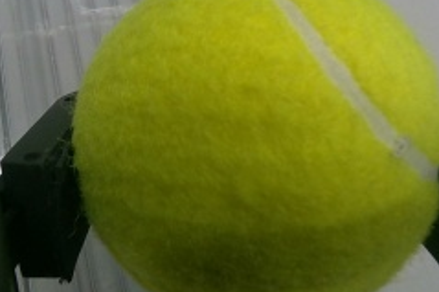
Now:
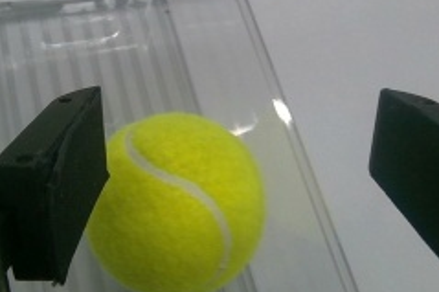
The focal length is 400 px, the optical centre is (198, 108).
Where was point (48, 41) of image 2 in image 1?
[91, 4]
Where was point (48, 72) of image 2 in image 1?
[91, 39]
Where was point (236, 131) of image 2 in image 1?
hidden
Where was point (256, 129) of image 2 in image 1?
hidden
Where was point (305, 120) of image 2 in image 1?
hidden
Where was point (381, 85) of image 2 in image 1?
out of view
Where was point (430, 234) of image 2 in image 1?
on the gripper
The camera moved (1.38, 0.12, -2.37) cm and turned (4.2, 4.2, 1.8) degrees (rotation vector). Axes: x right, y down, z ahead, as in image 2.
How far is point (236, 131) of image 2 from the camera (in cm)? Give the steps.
Match in image 1: hidden, so can't triangulate
Depth: about 21.3 cm
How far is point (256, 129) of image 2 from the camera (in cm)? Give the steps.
Match in image 1: hidden, so can't triangulate
Depth: about 21.6 cm
